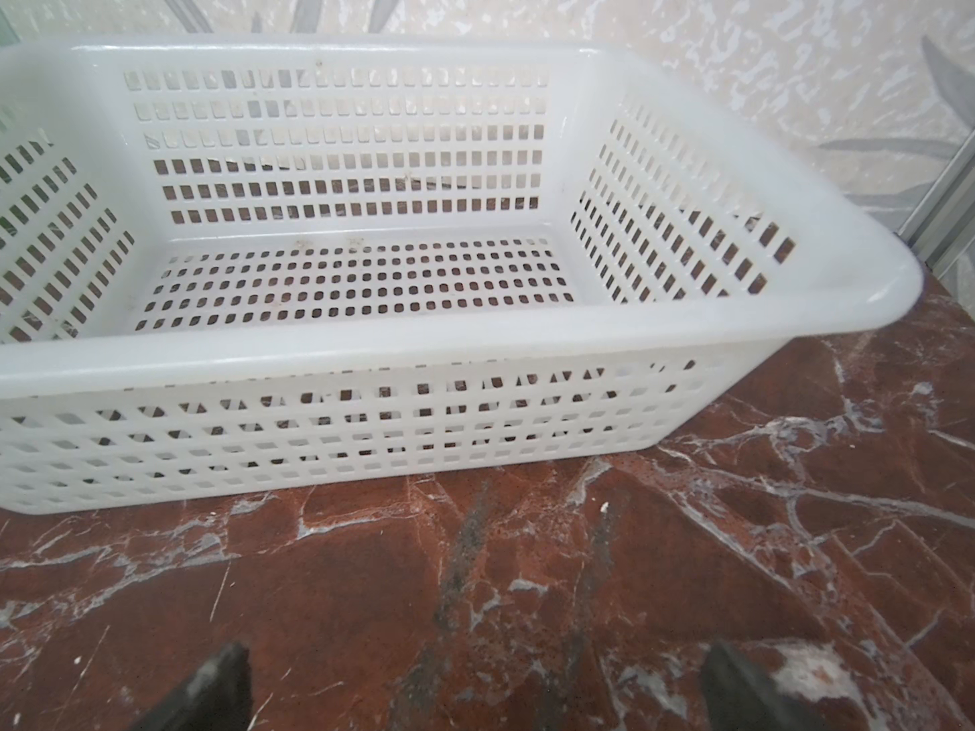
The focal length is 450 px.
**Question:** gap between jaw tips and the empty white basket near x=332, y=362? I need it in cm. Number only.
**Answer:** 6.6

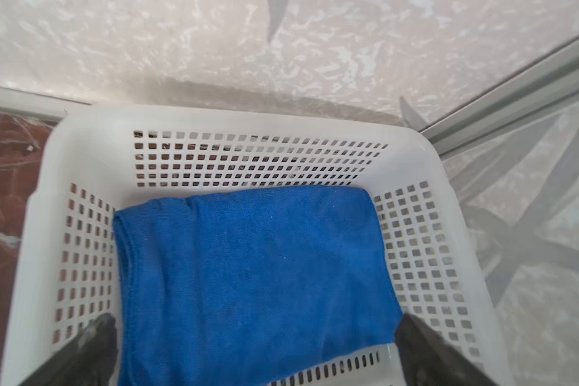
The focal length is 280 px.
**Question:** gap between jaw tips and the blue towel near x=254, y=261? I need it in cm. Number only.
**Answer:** 19.0

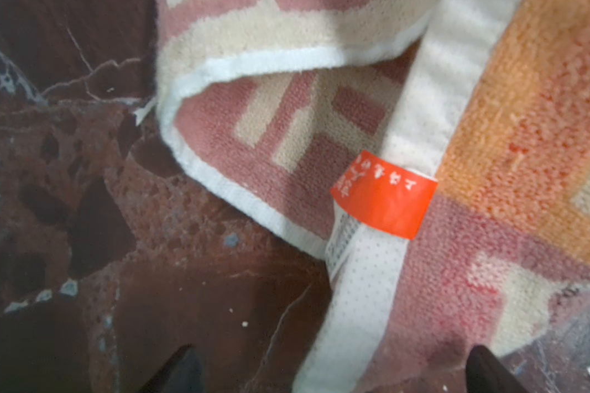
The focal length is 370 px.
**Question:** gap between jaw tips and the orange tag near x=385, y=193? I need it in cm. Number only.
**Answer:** 4.5

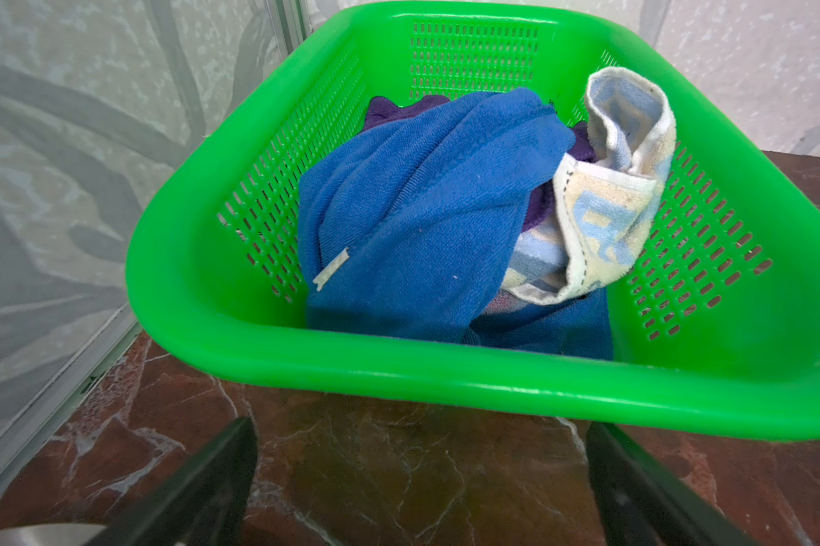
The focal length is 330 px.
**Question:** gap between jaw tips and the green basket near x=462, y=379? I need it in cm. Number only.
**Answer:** 2.2

